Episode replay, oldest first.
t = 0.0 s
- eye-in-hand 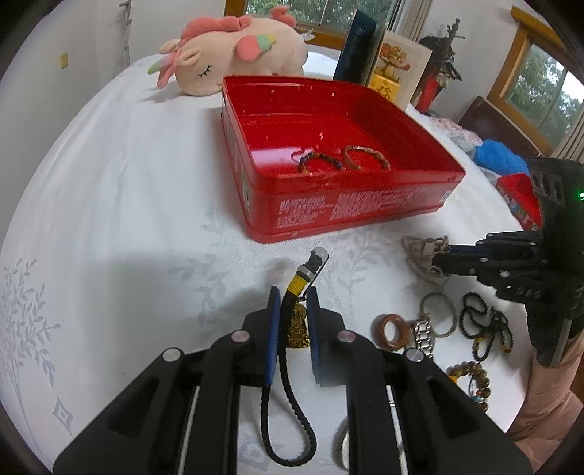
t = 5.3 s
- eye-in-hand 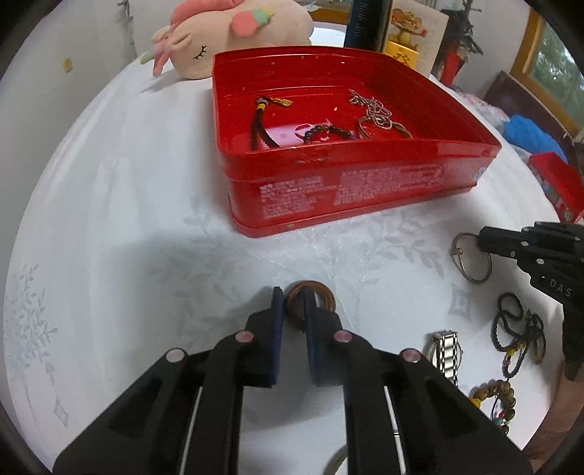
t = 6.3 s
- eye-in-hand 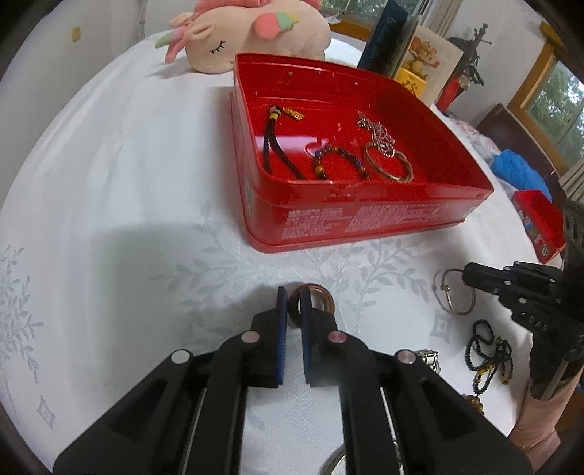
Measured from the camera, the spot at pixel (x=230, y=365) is 6 centimeters away.
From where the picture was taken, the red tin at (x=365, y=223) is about 14 centimeters away.
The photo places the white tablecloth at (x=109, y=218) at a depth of 14 centimeters.
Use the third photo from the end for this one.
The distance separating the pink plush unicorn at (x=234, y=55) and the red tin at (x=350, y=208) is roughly 33 centimeters.
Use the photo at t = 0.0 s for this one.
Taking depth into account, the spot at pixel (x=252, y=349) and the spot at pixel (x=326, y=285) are 10 centimeters apart.
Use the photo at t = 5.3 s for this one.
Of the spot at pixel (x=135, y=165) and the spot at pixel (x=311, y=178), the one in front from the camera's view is the spot at pixel (x=311, y=178).
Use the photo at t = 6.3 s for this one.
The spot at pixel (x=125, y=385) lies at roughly 9 centimeters from the camera.
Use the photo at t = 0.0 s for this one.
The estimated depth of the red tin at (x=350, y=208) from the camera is 17 centimeters.
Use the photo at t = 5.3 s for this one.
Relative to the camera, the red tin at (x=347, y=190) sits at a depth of 13 centimeters.
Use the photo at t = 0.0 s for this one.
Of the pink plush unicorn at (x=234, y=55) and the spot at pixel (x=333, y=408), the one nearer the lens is the spot at pixel (x=333, y=408).
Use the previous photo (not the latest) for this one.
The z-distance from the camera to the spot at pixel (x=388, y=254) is 14 centimeters.
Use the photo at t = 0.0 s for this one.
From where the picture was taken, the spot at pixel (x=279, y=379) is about 12 centimeters away.
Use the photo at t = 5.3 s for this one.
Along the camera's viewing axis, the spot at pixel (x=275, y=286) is 12 centimeters out.
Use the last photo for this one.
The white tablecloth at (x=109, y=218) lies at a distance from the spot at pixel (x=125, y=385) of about 13 centimeters.
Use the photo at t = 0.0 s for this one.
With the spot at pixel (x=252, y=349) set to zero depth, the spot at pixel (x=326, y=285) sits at 9 centimeters.
